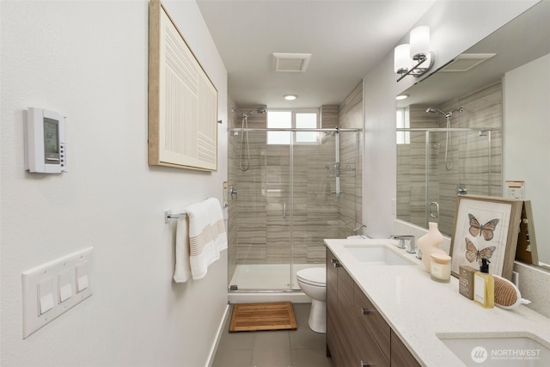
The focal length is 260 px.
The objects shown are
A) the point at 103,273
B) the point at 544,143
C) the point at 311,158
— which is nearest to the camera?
the point at 103,273

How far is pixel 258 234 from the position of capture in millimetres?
3297

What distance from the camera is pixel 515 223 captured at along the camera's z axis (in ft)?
3.39

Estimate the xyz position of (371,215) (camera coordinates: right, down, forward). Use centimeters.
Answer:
(96, 32, 259)

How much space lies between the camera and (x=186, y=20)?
1.45 meters

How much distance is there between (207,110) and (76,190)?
123cm

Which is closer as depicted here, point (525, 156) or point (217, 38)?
point (525, 156)

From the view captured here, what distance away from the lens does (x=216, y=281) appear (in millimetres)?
2213

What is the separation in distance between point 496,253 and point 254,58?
87.2 inches

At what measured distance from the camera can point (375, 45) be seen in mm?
2111

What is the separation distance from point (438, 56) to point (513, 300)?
139 cm

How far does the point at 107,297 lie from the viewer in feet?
2.48

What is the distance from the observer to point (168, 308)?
1.18 meters

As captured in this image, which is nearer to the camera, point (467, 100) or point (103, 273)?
point (103, 273)

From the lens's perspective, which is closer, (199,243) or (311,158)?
(199,243)

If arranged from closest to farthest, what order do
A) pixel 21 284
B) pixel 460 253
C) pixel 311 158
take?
pixel 21 284
pixel 460 253
pixel 311 158

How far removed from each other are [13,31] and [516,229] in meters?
1.61

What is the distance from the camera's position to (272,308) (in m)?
2.71

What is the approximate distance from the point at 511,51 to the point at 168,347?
1.98 m

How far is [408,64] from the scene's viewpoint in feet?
5.91

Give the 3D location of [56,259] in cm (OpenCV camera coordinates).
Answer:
(-48, 17, 57)

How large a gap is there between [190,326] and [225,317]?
109cm

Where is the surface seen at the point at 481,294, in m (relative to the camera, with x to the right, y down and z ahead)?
(0.78, 0.42, 0.99)
